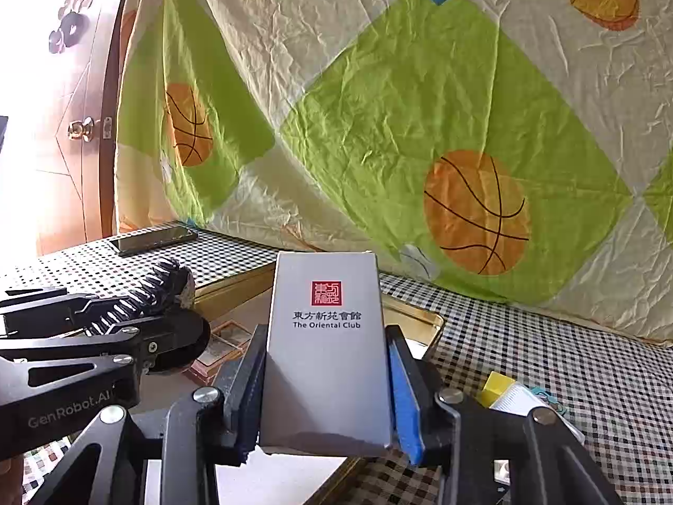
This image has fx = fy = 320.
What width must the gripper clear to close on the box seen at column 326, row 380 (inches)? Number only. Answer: 1.6
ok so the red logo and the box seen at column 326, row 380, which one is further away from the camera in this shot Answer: red logo
